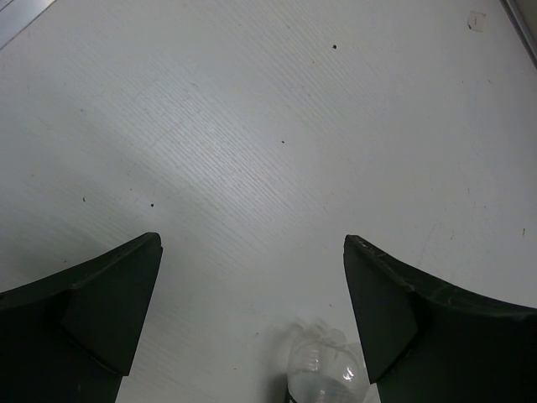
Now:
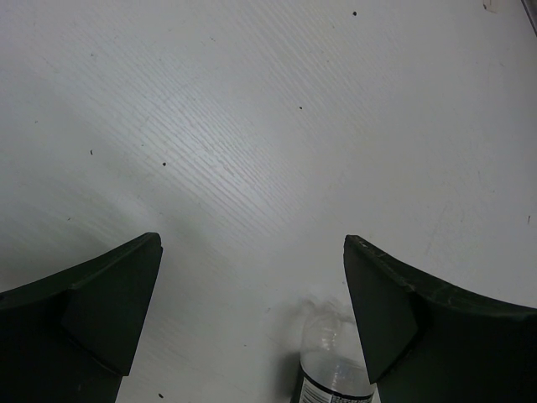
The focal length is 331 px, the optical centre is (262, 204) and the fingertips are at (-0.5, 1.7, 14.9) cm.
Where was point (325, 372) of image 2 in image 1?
[311, 393]
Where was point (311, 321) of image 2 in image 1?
[298, 344]
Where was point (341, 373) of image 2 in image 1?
[325, 394]
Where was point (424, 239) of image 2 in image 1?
[412, 258]
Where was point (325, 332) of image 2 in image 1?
[312, 354]
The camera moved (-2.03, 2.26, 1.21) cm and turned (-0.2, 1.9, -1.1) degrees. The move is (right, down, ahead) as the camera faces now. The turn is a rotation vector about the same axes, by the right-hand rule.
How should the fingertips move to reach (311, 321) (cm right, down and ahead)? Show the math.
In image 1: (298, 344)
Lens distortion: small
Without the rotation = (298, 344) rotated by (0.2, -1.9, 1.1) degrees = (284, 343)
Shift in x = 284 - 311 = -27 px
Pixels from centre = 284 - 262 = 22 px
Depth = (focal length · move right - pixels from centre · move ahead) / shift = (331 · (-2.03) - 22 · 1.21) / (-27) = (-671.93 - 26.62) / (-27) = -698.55 / (-27) = 25.9 cm
Right of the camera = (x - centre x) · depth / focal length = (311 - 262) · 25.9 / 331 = 3.8 cm
Down from the camera = (y - centre y) · depth / focal length = (321 - 204) · 25.9 / 331 = 9.2 cm
Offset = (right, down, depth) - fingertips = (3.8, 9.2, 25.9) - (-0.5, 1.7, 14.9) = (4.3, 7.5, 11.0) cm
Between the fingers? no
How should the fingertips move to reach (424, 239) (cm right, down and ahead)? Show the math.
In image 1: (412, 258)
Lens distortion: small
Without the rotation = (412, 258) rotated by (0.2, -1.9, 1.1) degrees = (398, 259)
Shift in x = 398 - 424 = -26 px
Pixels from centre = 398 - 262 = 136 px
Depth = (focal length · move right - pixels from centre · move ahead) / shift = (331 · (-2.03) - 136 · 1.21) / (-26) = (-671.93 - 164.56) / (-26) = -836.49 / (-26) = 32.2 cm
Right of the camera = (x - centre x) · depth / focal length = (424 - 262) · 32.2 / 331 = 15.8 cm
Down from the camera = (y - centre y) · depth / focal length = (239 - 204) · 32.2 / 331 = 3.4 cm
Offset = (right, down, depth) - fingertips = (15.8, 3.4, 32.2) - (-0.5, 1.7, 14.9) = (16.3, 1.7, 17.3) cm
Between the fingers? no
